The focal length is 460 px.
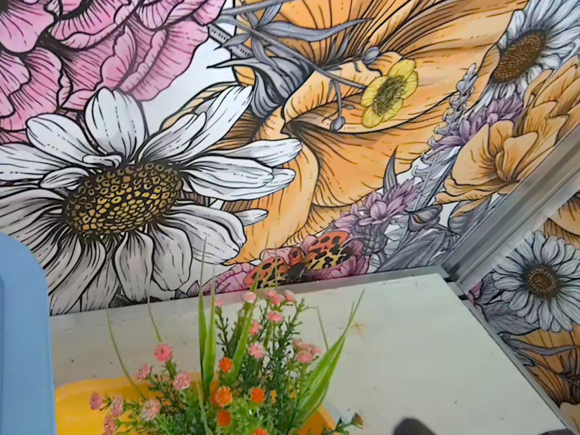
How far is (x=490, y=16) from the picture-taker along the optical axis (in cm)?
44.5

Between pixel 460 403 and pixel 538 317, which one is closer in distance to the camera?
pixel 460 403

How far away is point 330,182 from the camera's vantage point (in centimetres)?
50.4

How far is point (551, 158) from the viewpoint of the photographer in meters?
0.690

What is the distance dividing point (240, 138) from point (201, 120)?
1.83 inches

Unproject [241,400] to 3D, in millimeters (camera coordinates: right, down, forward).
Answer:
(-32, 103, 287)

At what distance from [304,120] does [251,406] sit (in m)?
0.231

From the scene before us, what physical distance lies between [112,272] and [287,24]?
0.880ft

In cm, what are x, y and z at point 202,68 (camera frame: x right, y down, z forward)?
(-6.5, -10.2, 32.6)

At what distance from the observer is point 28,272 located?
0.742 feet

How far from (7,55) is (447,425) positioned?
21.29 inches

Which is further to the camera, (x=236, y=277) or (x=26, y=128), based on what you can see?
(x=236, y=277)

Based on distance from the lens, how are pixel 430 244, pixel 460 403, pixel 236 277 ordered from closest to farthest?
pixel 236 277
pixel 460 403
pixel 430 244

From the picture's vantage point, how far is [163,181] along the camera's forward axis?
38.4 centimetres

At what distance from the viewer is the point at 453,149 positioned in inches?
22.56

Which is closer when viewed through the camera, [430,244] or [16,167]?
[16,167]

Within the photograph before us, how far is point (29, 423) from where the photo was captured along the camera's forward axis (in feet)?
0.599

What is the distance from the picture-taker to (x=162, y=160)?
1.204ft

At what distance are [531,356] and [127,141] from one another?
657 mm

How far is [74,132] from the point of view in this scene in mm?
304

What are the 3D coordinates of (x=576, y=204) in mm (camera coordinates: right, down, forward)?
(349, -20, 708)

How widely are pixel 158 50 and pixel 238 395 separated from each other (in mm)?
217

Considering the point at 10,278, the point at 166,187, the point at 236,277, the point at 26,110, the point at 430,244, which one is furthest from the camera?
the point at 430,244
